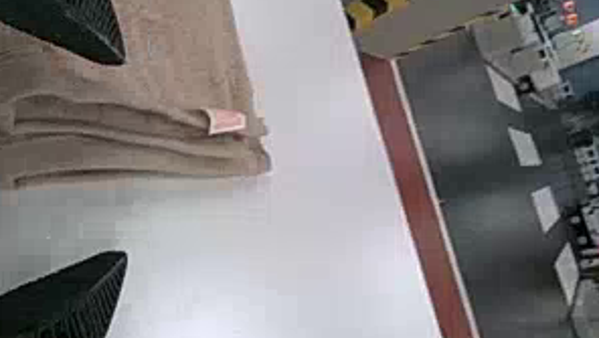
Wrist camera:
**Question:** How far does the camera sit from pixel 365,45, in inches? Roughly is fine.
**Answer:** Roughly 101 in.

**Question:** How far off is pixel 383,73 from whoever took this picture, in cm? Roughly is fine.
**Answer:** 291 cm or so.

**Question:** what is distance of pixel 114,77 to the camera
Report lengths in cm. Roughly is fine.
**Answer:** Close to 23 cm.

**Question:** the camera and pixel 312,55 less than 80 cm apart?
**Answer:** Yes

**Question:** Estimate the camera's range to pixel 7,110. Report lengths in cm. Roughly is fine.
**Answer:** Around 18 cm.

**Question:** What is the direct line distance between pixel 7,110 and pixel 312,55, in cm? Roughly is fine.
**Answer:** The distance is about 29 cm.

